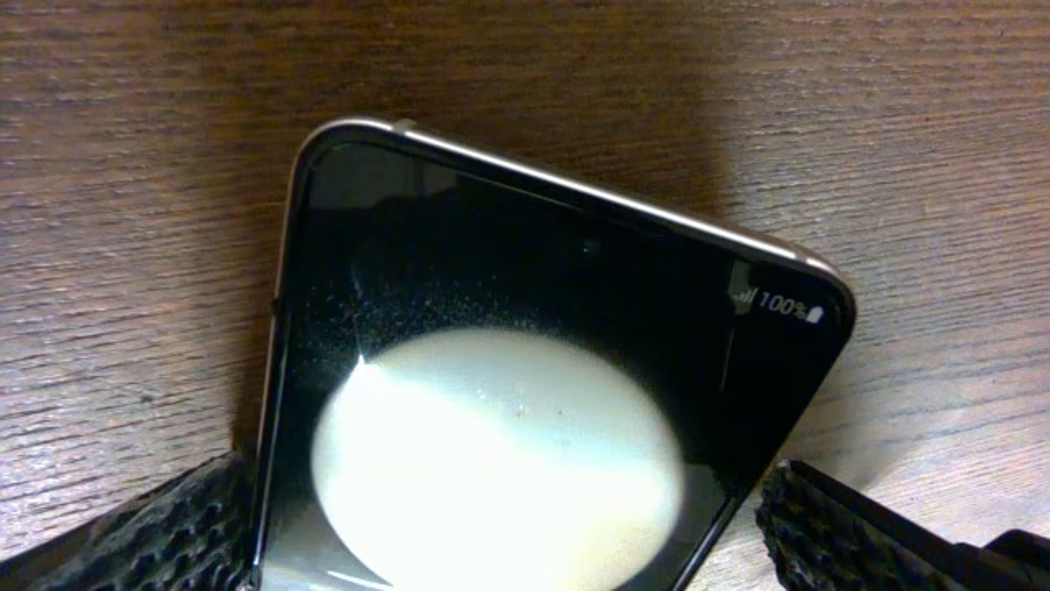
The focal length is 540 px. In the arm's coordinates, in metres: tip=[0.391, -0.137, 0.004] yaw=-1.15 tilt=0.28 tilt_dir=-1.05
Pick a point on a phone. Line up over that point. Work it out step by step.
Phone: pixel (555, 347)
Where the gripper would land: (521, 485)
Offset right in the image ≈ 0.004 m
Offset up in the image ≈ 0.032 m
Image right, in the arm's axes = (cos(yaw), sin(yaw)) = (cos(-1.15), sin(-1.15)) = (0.408, -0.913)
Image up, in the arm's axes = (-sin(yaw), cos(yaw)) = (0.913, 0.408)
Move = offset right · image right + offset up · image up = 0.004 · (0.408, -0.913) + 0.032 · (0.913, 0.408) = (0.031, 0.009) m
Goal = tip + move = (0.391, -0.137) + (0.031, 0.009) = (0.422, -0.128) m
Length of the move = √(0.031² + 0.009²) = 0.032 m
Lined up to begin with (within 0.02 m)? 0.032 ≥ 0.02, so no
